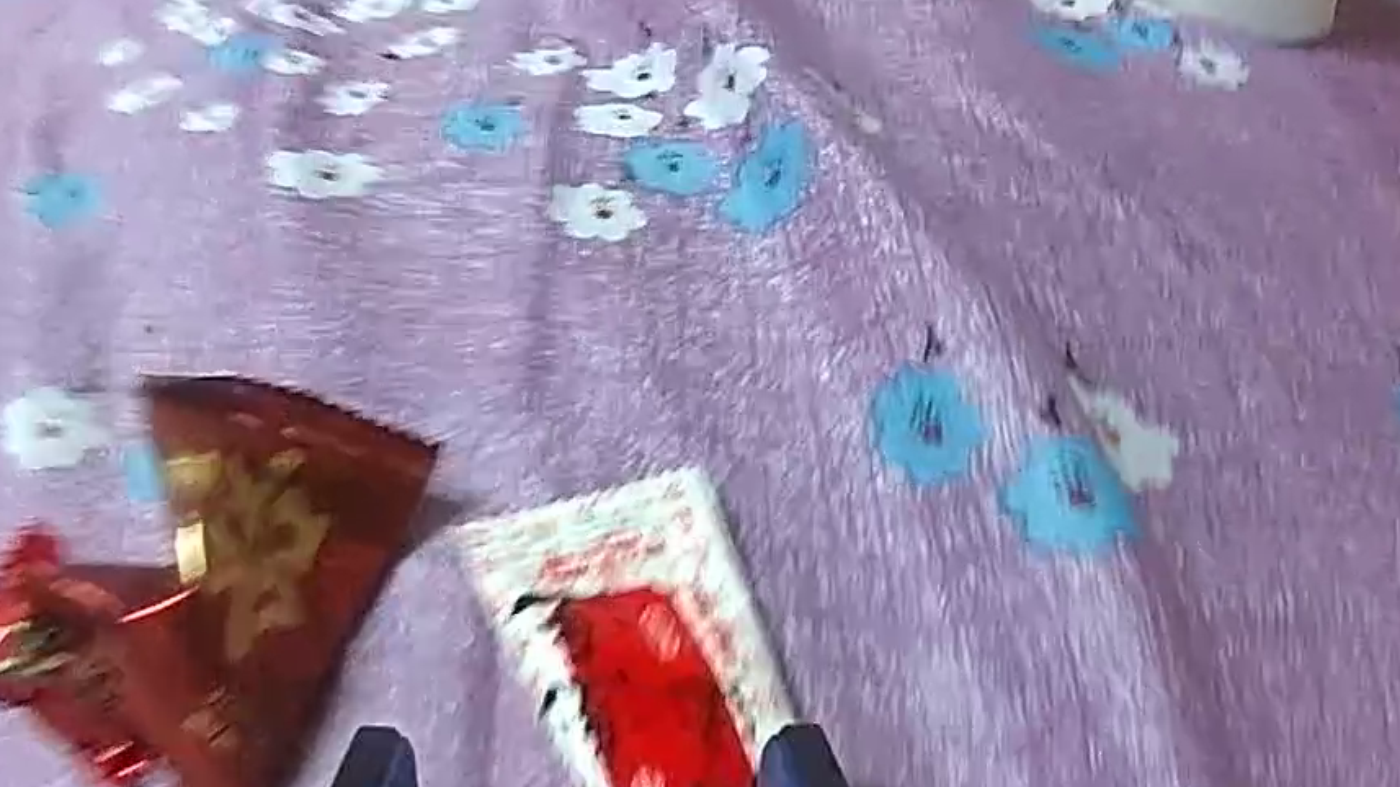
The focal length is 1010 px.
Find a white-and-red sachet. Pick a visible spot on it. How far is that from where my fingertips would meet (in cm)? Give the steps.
Where the fingertips would meet: at (591, 770), depth ~ 12.9 cm
White-and-red sachet: at (647, 711), depth ~ 14.1 cm
Ahead = object depth - fingertip depth = 14.1 - 12.9 = 1.2 cm
Right of the fingertips ~ 0.8 cm
Down from the fingertips ~ -0.6 cm
Straight-line distance = sqrt(ahead**2 + right**2 + down**2) = sqrt(1.2**2 + 0.8**2 + (-0.6)**2) = 1.6 cm
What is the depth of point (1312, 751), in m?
0.121
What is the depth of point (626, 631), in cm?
14.8
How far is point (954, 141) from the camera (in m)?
0.211
